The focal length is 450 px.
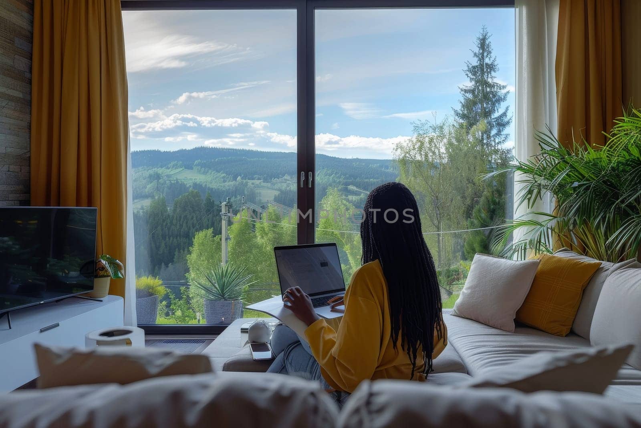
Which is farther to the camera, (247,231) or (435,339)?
(247,231)

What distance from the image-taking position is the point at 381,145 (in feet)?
12.0

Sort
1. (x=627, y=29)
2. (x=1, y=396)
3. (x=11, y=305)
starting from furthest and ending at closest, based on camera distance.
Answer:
(x=627, y=29)
(x=11, y=305)
(x=1, y=396)

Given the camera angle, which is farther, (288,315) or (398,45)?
(398,45)

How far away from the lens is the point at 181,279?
3.69 meters

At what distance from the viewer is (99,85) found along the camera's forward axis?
3.34 metres

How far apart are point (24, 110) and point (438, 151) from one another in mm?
3142

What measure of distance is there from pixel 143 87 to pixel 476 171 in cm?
283

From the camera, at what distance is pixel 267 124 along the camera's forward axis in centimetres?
369

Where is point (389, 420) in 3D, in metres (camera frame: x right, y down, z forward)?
(0.08, 0.24, 0.52)

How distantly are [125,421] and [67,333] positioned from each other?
2.47 m

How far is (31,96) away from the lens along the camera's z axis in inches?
130

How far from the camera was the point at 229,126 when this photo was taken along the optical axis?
371 centimetres

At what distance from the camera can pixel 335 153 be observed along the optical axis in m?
3.66

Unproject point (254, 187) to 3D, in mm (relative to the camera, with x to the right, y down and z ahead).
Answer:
(-543, -216, 3689)

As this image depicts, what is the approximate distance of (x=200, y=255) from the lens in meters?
3.69

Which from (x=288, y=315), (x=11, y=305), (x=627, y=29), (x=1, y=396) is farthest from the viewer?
(x=627, y=29)

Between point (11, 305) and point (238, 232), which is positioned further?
point (238, 232)

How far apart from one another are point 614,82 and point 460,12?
4.16 feet

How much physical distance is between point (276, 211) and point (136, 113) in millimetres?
1446

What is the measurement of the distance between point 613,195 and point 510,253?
76 centimetres

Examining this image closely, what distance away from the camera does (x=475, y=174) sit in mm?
3574

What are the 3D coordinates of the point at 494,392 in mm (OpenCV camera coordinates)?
(222, 228, 570)
